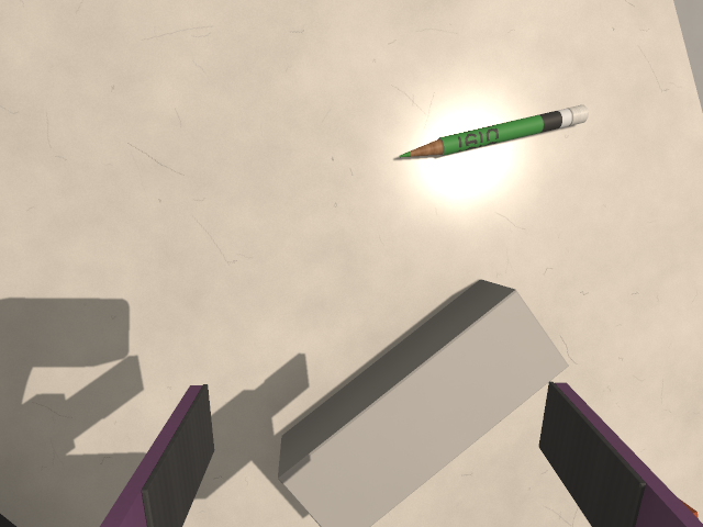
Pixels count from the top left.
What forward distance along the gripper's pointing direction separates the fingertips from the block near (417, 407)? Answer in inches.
3.3
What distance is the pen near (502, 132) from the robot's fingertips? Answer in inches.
7.4
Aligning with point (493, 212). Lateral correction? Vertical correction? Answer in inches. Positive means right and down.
(+3.3, -1.2)
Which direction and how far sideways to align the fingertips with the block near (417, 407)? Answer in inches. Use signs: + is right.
+1.1
